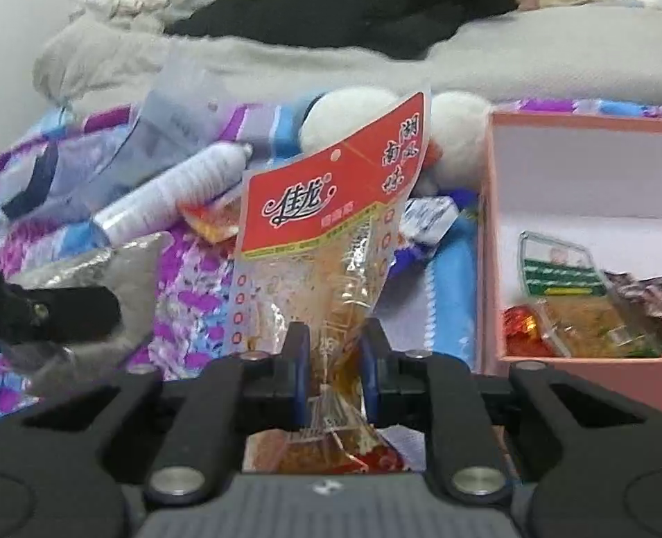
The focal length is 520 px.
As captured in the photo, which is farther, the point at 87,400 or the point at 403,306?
the point at 403,306

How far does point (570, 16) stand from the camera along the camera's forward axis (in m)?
0.85

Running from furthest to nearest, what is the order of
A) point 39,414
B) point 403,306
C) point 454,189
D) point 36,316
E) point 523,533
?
point 454,189 → point 403,306 → point 36,316 → point 39,414 → point 523,533

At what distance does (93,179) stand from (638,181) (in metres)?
0.59

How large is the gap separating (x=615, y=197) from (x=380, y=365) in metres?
0.48

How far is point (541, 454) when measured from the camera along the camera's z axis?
0.233 ft

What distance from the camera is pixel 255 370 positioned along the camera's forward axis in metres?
0.10

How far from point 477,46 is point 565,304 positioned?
0.59m

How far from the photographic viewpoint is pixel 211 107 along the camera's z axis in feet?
2.02

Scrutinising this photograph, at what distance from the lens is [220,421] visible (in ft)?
0.25

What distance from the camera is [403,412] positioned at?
0.10 m

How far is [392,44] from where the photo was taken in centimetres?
79.0

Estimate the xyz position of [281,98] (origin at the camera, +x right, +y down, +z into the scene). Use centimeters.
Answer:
(-7.0, -24.2, 70.3)

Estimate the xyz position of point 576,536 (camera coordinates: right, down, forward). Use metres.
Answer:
(0.027, 0.030, 0.047)

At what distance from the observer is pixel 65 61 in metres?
0.96

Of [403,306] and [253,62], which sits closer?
[403,306]

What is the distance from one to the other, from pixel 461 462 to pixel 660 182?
0.52 meters

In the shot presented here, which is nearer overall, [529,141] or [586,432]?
[586,432]

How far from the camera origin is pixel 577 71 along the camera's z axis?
645 mm

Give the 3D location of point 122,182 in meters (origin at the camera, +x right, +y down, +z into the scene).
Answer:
(-0.240, -0.095, 0.553)

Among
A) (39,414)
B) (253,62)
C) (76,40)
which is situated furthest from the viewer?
(76,40)

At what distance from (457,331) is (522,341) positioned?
0.06 meters

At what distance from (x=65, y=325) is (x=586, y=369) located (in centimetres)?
22.5
